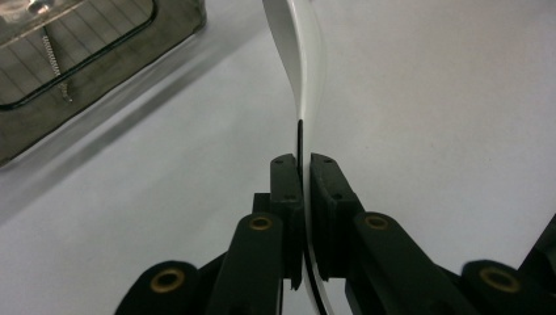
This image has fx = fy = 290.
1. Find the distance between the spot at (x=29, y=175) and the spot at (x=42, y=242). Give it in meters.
roughly 0.036 meters
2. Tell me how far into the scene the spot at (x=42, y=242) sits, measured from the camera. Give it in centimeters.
roughly 14.1 centimeters
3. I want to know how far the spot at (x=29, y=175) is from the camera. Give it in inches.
roughly 5.8 inches
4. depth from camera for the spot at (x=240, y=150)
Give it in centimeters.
roughly 16.8 centimeters
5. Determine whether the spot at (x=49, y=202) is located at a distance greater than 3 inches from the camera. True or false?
true
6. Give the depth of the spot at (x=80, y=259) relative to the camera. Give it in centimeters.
roughly 14.2 centimeters
